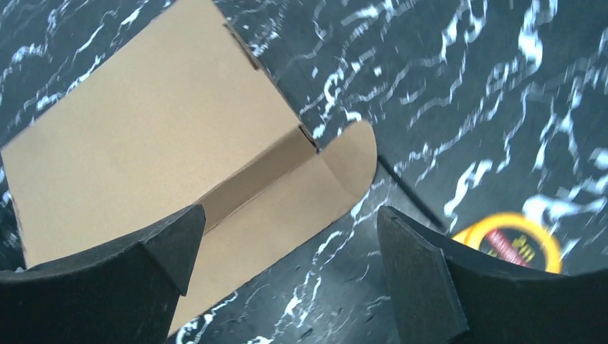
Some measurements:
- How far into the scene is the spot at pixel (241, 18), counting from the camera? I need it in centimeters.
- about 33.4cm
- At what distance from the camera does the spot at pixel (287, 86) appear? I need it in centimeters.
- about 30.0cm
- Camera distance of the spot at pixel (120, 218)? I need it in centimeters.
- about 24.6cm
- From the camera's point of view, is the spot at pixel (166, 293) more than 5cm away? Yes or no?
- yes
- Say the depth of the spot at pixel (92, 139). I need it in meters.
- about 0.275m
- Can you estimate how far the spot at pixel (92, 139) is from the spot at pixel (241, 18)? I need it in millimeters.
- about 193mm
